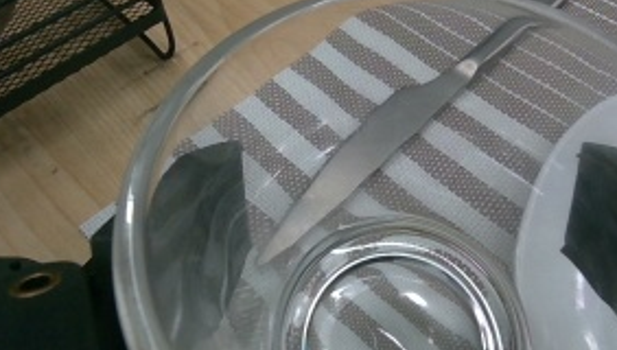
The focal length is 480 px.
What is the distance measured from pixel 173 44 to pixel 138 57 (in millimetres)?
19

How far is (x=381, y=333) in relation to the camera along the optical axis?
0.382 ft

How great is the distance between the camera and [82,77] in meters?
0.228

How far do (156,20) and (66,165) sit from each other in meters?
0.069

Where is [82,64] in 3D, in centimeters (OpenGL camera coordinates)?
(-8.7, 4.4, -19.3)

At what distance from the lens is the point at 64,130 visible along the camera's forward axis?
21.4 cm

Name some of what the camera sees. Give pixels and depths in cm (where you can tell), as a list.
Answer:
- clear drinking glass (451,206)
- steel knife (418,108): 12.6 cm

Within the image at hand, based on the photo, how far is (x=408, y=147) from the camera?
0.131 meters

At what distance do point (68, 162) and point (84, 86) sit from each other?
4.1cm

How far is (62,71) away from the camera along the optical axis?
18.9 centimetres

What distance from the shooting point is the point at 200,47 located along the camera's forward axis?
0.762ft

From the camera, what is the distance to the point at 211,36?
0.235 meters

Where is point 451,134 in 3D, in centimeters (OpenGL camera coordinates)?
(4.0, 1.1, -12.7)

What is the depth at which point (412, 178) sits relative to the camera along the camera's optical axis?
0.437 ft

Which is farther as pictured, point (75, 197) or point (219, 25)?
point (219, 25)

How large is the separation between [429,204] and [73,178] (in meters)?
0.144
